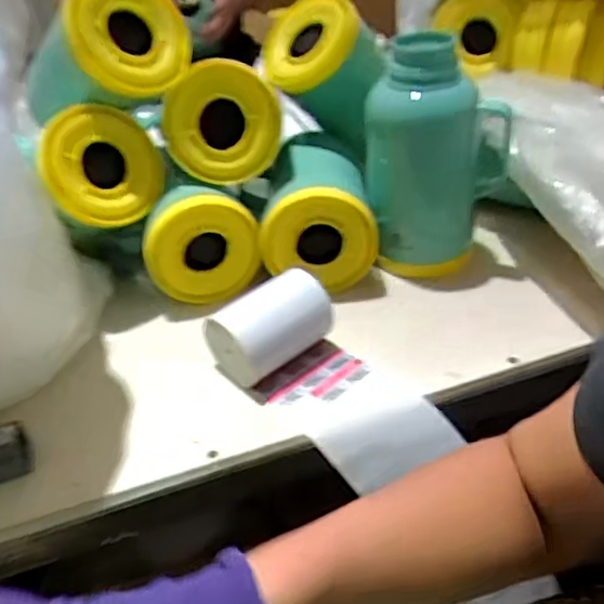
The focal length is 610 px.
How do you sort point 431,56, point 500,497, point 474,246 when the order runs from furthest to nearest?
point 474,246 → point 431,56 → point 500,497

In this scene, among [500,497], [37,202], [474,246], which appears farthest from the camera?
[474,246]

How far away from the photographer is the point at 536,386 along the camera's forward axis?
639 mm

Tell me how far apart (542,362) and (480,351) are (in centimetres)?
6.3

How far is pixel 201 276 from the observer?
2.354 feet

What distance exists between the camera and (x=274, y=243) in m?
0.703

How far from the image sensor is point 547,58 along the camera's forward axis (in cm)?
83.0

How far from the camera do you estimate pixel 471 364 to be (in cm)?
62.2

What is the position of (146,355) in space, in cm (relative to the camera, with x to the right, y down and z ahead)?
(-17.0, 5.9, 66.7)

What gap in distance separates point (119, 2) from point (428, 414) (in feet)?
1.911

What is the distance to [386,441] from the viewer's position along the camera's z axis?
0.578 meters

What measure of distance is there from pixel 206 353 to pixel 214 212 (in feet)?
0.511

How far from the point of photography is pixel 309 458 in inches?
23.05

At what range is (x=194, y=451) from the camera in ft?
1.857

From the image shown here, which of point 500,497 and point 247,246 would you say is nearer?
point 500,497

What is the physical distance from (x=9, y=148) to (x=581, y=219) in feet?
1.759

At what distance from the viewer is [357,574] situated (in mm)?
314

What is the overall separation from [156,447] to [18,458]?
0.122 metres

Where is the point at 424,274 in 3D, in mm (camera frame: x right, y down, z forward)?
(149, -34, 741)

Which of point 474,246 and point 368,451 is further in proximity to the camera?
point 474,246

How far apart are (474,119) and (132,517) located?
0.550 metres

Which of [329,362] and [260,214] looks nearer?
[329,362]

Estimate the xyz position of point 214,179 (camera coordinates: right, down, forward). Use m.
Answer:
(-0.102, -0.144, 0.716)
